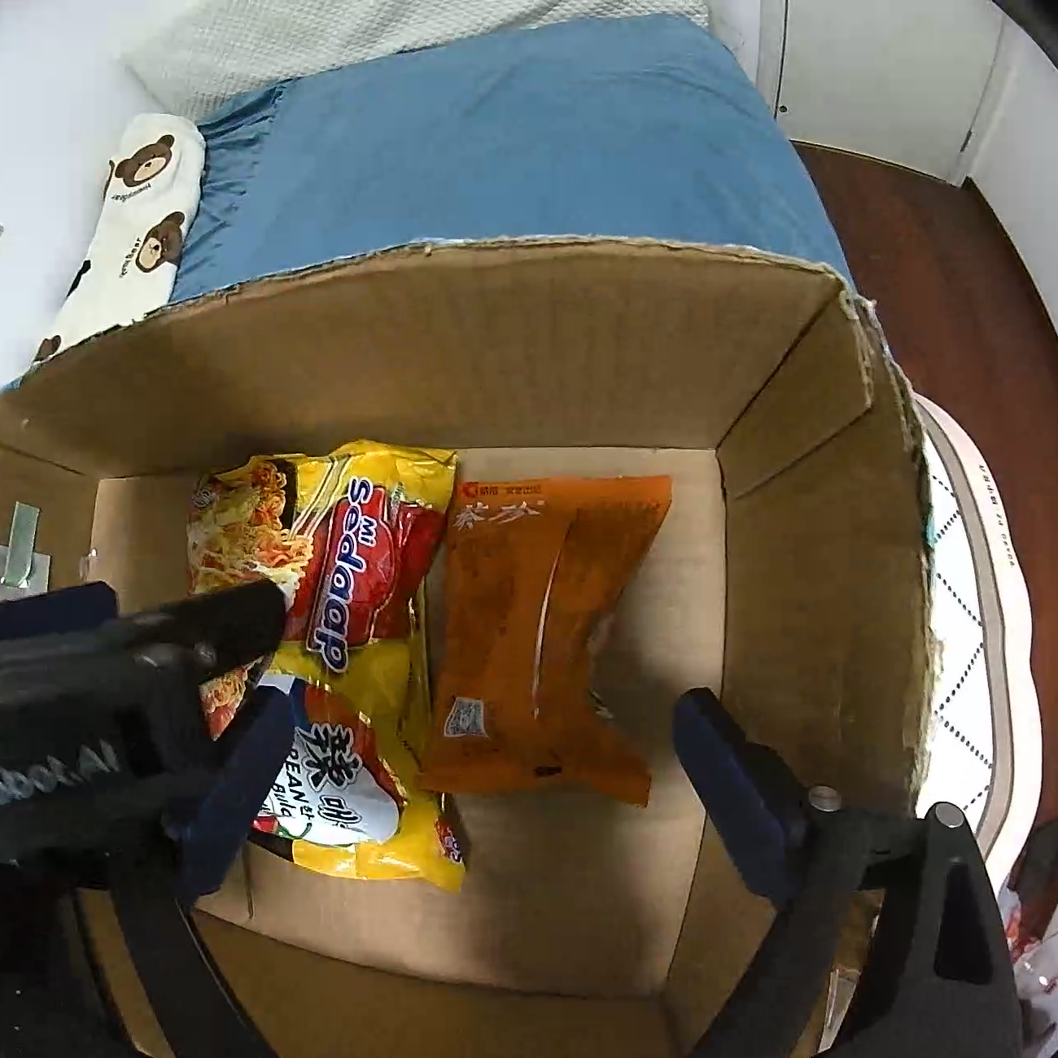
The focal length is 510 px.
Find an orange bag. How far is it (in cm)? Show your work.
Position in the image: (541, 556)
Opposite edges: (535, 787), (557, 478)
Size in the image = √((557 - 535)² + (787 - 478)²) = 310 px
True size ≈ 9.4 cm
Distance from the camera = focal length × true size / size in the image = 510 × 9.4 / 310 = 15.5 cm
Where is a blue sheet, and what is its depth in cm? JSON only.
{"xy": [596, 126], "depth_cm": 55.8}
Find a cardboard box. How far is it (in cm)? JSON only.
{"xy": [600, 927], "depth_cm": 15.3}
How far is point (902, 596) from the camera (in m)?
0.07
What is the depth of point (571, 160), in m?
0.56
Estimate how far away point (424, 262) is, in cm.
8.5
